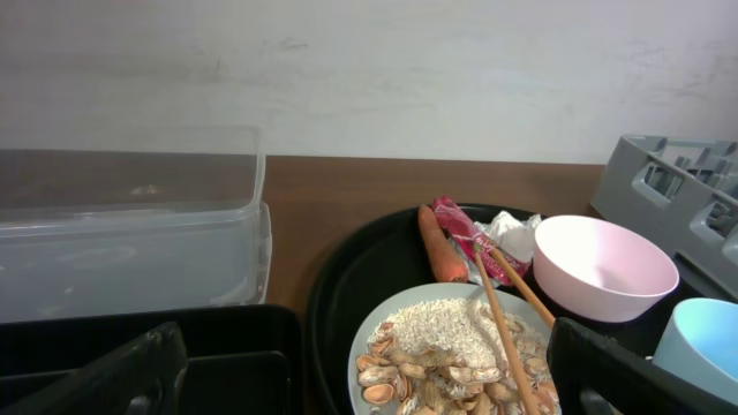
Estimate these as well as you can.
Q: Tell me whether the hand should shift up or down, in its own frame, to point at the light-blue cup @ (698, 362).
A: Down.
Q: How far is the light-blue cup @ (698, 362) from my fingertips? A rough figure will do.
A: 9 inches.
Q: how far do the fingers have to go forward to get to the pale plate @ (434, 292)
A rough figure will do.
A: 8 inches.
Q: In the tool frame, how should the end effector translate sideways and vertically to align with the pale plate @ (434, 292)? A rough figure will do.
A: Right: 2 inches / down: 5 inches.
